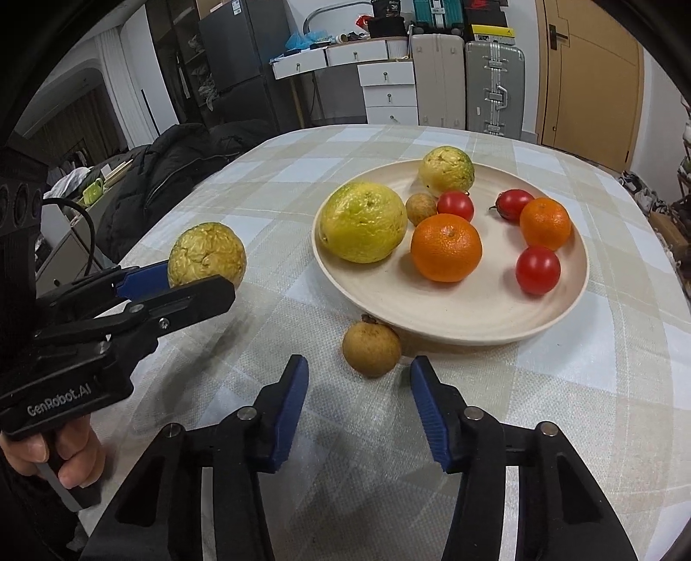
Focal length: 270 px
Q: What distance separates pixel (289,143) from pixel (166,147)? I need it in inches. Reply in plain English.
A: Straight-line distance, pixel (289,143) to pixel (166,147): 18 inches.
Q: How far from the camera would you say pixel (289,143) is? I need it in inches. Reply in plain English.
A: The z-distance from the camera to pixel (289,143) is 16 inches.
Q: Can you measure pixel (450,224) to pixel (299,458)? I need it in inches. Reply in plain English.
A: The distance from pixel (450,224) to pixel (299,458) is 6 inches.
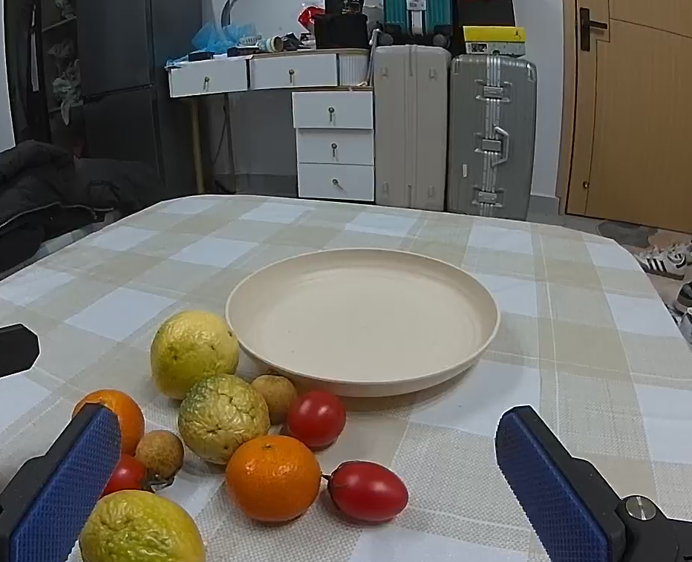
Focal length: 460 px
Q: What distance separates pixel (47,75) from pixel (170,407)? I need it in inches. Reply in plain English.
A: Straight-line distance, pixel (47,75) to pixel (170,407): 114 inches.
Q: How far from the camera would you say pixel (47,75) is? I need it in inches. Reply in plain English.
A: The z-distance from the camera to pixel (47,75) is 84 inches.
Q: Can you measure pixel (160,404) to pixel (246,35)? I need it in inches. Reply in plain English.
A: The distance from pixel (160,404) to pixel (246,35) is 92 inches.
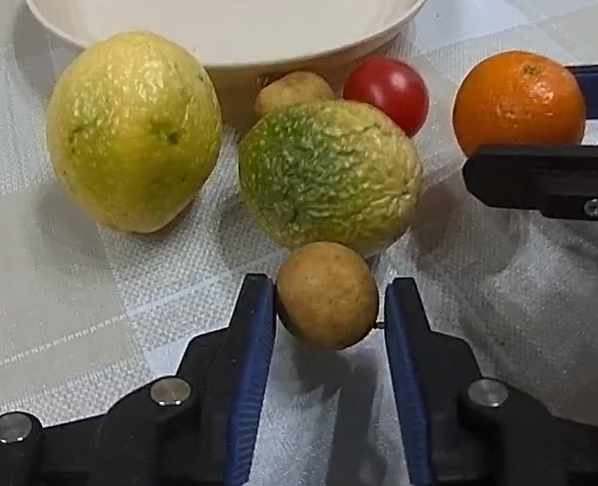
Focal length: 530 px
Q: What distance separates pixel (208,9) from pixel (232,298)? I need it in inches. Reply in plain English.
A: Straight-line distance, pixel (208,9) to pixel (232,298): 6 inches.
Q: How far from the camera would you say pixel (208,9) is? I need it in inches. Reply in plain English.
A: The z-distance from the camera to pixel (208,9) is 9 inches.
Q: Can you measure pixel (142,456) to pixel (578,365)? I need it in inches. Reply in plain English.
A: The distance from pixel (142,456) to pixel (578,365) is 5 inches.
